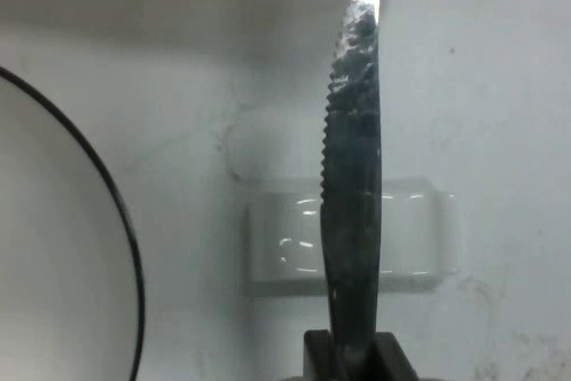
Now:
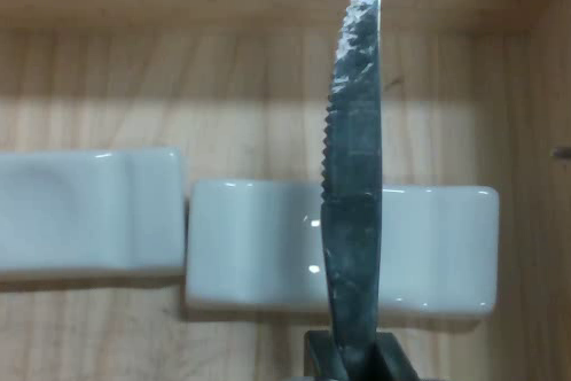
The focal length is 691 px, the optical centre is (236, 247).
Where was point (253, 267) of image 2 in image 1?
out of view
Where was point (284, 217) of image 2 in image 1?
out of view
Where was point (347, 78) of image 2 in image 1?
moved
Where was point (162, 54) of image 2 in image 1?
out of view
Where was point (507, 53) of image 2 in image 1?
out of view
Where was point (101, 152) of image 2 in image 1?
out of view
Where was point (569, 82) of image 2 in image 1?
out of view
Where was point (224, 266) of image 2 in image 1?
out of view
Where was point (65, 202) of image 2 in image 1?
out of view
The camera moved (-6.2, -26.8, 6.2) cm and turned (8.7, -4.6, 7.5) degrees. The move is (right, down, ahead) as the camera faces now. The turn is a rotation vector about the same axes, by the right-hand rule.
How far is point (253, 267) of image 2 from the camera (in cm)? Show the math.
Same point in image 1: out of view, so can't triangulate
Depth by eye ~ 23.2 cm
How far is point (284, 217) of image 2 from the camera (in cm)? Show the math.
Same point in image 1: out of view, so can't triangulate
Depth by eye ~ 23.4 cm
